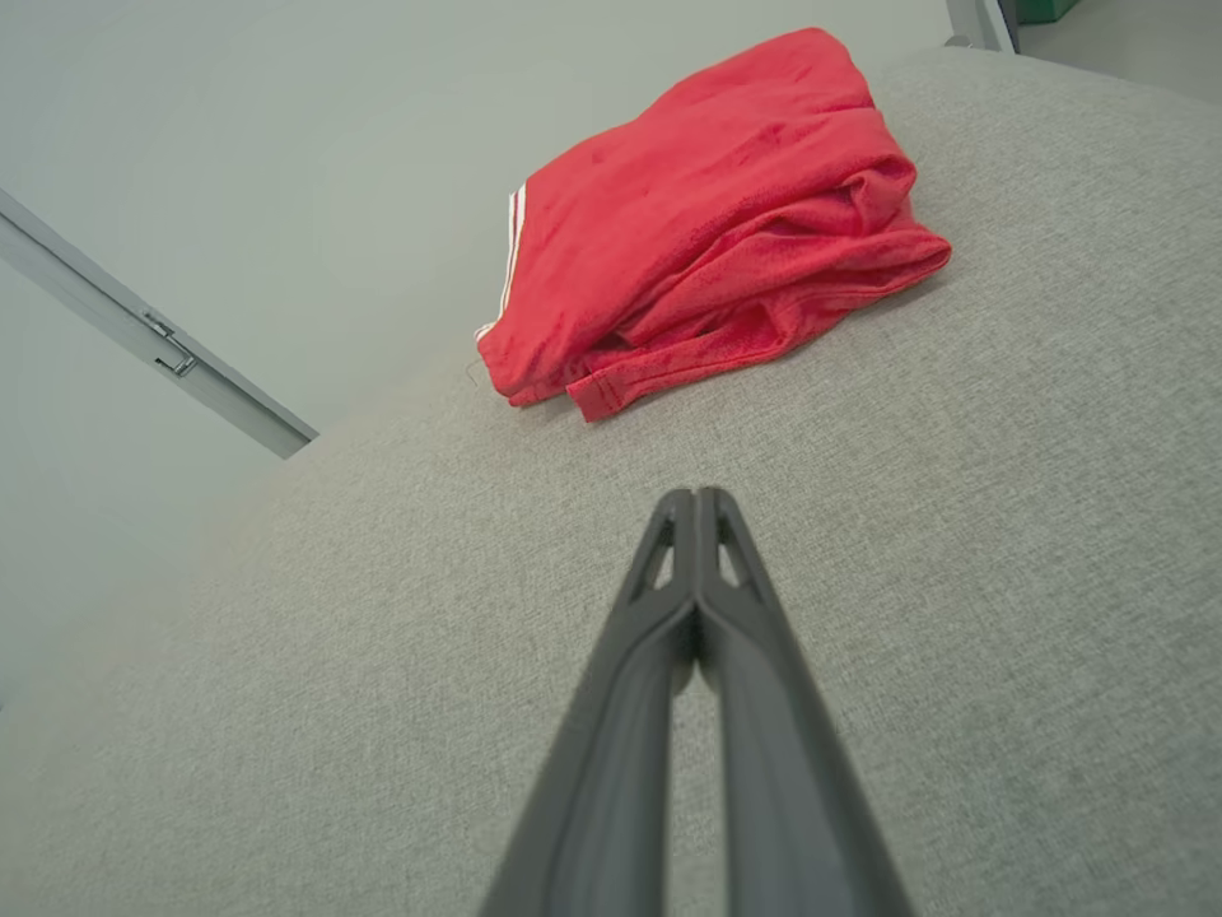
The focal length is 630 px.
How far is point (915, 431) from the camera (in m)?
0.19
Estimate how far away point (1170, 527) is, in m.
0.14
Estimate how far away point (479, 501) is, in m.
0.28
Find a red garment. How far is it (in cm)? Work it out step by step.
Position in the image: (716, 227)
Opposite edges: (482, 354), (887, 133)
Span in the image = sqrt((887 - 482)^2 + (354 - 133)^2) = 461 px
Actual span ≈ 18.5 cm
Depth = focal length * actual span / span in the image = 630 * 18.5 / 461 = 25.3 cm
